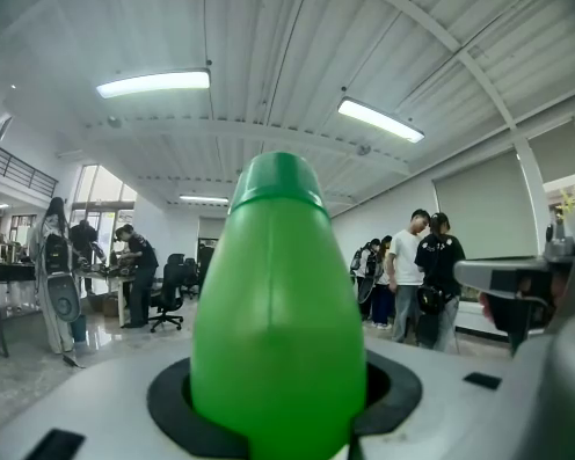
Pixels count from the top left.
[request] what depth is the point at (x=226, y=108) at
[m] Leave out the unit.
[reply] 1.96
[request] Which would the camera see as farther away: the point at (x=150, y=145) or the bottle at (x=278, y=316)?
[reply] point at (x=150, y=145)
[request] Could you figure out which of the point at (x=196, y=121) and the point at (x=378, y=151) is farther away?
[reply] point at (x=378, y=151)
[request] Camera distance of the point at (x=252, y=129) in m? Leave out the unit.
[reply] 2.25
[request] What distance separates the point at (x=386, y=195) from the camera in m? Leave out the unit.
[reply] 3.89
[request] Is the separation between the point at (x=432, y=236) and the camera under 0.9 m?
[reply] no
